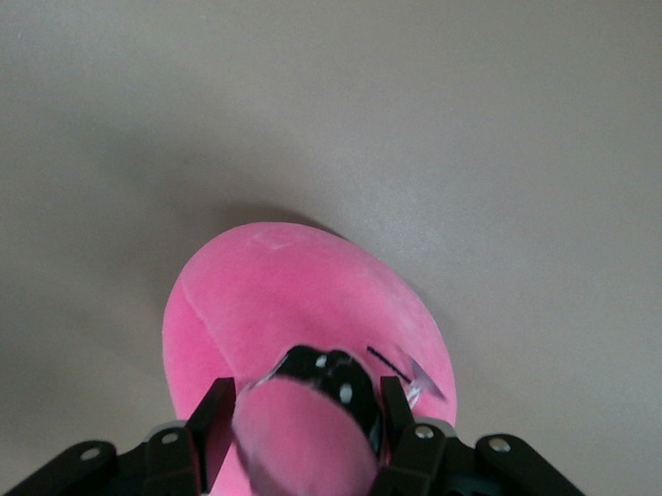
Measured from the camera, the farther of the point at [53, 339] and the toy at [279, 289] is the point at [53, 339].
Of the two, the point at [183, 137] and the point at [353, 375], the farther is the point at [183, 137].
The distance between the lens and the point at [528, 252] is 28.6 cm.
